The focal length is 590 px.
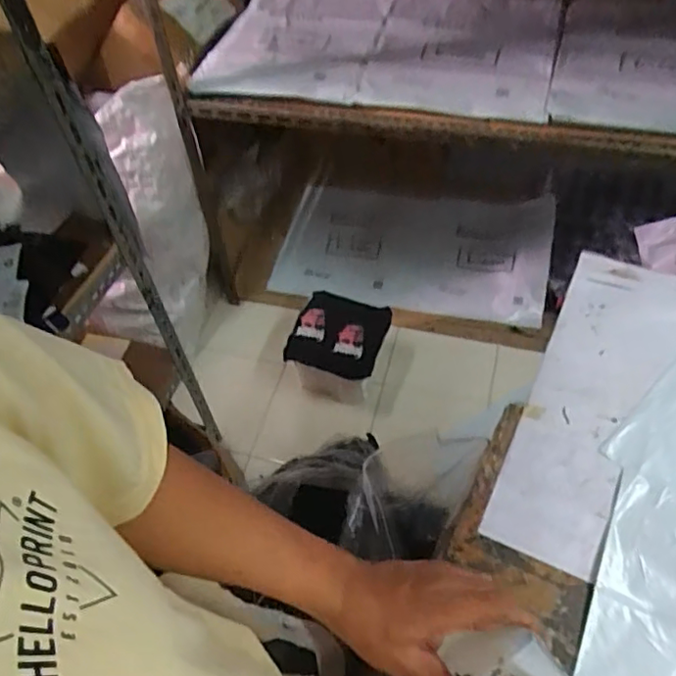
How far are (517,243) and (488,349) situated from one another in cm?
39.7

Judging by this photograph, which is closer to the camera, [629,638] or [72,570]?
[72,570]

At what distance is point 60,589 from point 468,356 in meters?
1.664

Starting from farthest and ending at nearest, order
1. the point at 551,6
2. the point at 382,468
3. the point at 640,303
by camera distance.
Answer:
the point at 551,6 > the point at 382,468 > the point at 640,303

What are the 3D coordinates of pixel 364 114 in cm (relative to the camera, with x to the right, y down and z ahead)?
(6.0, -49.9, 132.3)

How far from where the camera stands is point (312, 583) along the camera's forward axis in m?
0.439

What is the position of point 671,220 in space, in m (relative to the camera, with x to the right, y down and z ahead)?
(1.046, -0.367, 1.862)

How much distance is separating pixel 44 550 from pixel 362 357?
139.7cm

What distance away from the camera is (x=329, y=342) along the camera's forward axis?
164.2 centimetres

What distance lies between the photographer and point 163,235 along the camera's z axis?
157.9cm

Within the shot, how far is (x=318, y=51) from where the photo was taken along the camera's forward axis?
157.8 centimetres

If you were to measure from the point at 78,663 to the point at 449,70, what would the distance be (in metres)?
1.513

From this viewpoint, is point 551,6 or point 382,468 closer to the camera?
point 382,468

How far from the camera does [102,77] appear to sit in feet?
5.314

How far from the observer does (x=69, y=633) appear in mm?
219

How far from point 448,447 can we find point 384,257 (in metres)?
1.226

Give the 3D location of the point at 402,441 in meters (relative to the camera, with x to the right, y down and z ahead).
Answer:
(0.096, 0.155, 0.891)

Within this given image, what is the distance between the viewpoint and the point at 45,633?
211 mm

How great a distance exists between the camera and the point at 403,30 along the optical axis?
5.004ft

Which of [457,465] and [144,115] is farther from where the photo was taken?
[144,115]

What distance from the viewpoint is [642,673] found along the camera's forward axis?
56.6 cm

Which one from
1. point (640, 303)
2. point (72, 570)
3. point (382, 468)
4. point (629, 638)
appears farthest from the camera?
point (382, 468)

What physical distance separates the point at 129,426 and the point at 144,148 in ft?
4.009
